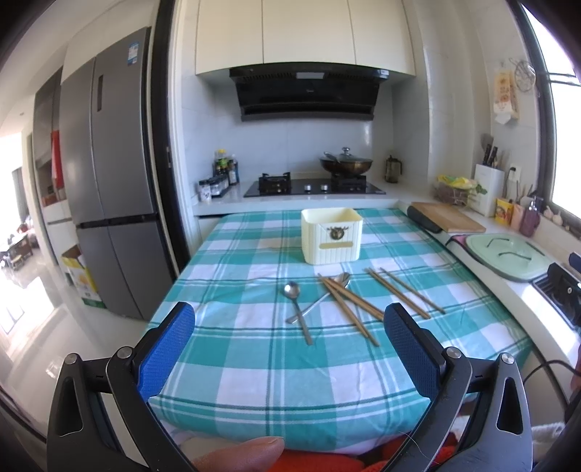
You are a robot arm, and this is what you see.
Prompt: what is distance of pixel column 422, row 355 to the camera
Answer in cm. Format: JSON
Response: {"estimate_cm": 6.8}

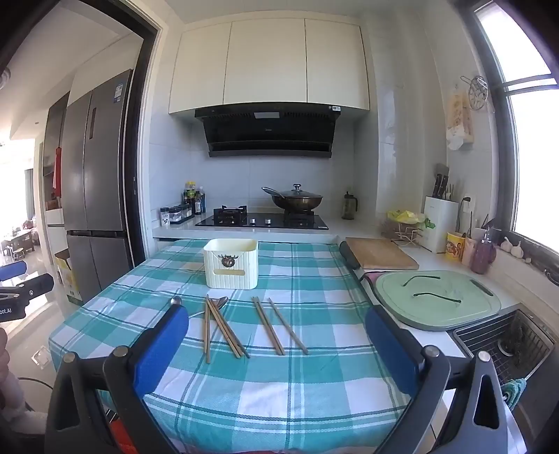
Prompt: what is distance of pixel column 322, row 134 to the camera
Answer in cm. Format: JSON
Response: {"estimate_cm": 129.5}

